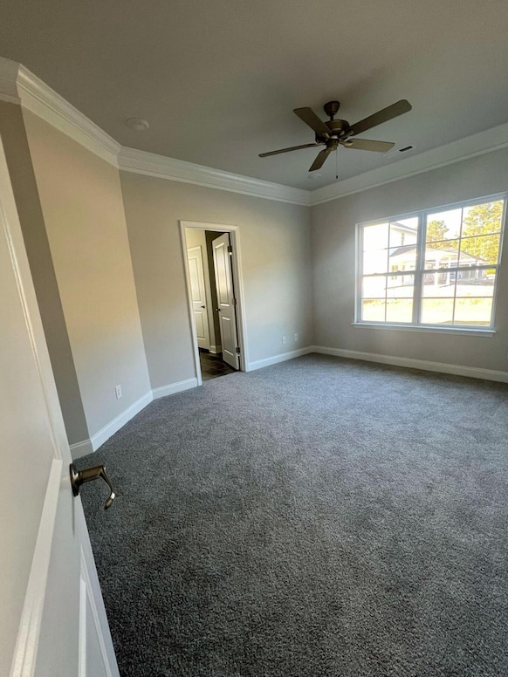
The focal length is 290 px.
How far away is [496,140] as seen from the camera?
3138 mm

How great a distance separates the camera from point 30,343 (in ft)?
1.90

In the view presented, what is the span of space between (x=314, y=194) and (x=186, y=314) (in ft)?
9.92

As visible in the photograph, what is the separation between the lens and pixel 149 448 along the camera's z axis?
8.20 feet

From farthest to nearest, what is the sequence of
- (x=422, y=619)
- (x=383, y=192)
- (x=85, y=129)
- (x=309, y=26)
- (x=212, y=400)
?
(x=383, y=192)
(x=212, y=400)
(x=85, y=129)
(x=309, y=26)
(x=422, y=619)

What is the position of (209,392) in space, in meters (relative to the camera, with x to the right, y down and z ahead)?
(-0.56, 0.70, 3.75)

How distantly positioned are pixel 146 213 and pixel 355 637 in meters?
3.77

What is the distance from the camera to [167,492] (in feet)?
6.40

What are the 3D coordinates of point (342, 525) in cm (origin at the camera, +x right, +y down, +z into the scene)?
(49, 104, 158)

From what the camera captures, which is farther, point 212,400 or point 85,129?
point 212,400

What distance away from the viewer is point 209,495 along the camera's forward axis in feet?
6.23

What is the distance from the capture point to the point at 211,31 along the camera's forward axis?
183 centimetres

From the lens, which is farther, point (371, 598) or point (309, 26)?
point (309, 26)

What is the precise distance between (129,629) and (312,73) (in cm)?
337

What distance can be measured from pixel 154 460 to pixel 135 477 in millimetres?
221

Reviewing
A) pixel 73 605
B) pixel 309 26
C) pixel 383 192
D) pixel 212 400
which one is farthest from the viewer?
pixel 383 192

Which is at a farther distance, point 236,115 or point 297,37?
point 236,115

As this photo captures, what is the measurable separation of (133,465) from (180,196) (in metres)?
3.00

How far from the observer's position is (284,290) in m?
4.89

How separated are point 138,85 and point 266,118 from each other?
1.07m

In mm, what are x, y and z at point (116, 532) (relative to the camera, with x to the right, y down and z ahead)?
(-781, 1108, 1638)

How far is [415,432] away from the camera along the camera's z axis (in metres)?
2.47

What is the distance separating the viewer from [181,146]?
10.2 feet
